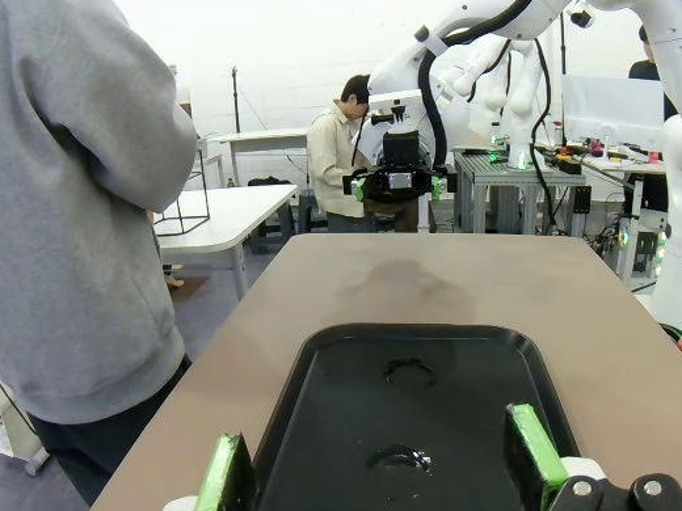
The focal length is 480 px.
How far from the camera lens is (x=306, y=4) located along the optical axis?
345.2cm

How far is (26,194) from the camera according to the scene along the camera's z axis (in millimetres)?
379

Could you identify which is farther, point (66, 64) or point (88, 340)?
point (88, 340)

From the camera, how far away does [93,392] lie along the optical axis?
1.561 ft

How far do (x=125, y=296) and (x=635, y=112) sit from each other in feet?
7.90

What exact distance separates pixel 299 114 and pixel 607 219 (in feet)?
8.17

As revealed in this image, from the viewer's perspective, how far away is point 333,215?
2.60 m

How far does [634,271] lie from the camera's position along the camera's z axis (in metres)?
2.43

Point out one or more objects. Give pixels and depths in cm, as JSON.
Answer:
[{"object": "black tray", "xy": [468, 397], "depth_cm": 44.0}]

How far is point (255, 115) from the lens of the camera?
3.87m

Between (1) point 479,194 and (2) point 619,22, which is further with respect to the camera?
(2) point 619,22

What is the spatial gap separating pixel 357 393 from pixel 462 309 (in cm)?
22.3

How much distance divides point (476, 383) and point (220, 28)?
393.6cm

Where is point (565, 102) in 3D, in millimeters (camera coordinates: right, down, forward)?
(1250, -879, 2378)

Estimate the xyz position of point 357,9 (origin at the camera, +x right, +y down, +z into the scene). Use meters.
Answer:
(0.109, -1.941, 3.409)

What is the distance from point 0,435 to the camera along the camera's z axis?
1361mm

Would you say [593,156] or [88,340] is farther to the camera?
[593,156]

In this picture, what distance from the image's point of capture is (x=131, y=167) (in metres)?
0.45
